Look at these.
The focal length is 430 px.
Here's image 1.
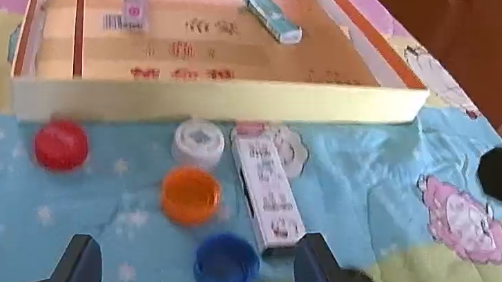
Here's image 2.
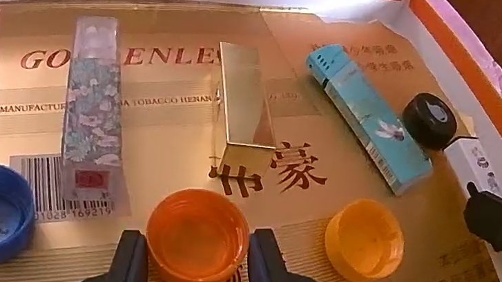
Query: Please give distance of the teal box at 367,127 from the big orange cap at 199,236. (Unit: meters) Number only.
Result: 0.097
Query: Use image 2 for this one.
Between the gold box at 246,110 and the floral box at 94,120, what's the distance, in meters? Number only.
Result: 0.055
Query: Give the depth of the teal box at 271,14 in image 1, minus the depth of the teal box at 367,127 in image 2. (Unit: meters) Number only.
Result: 0.188
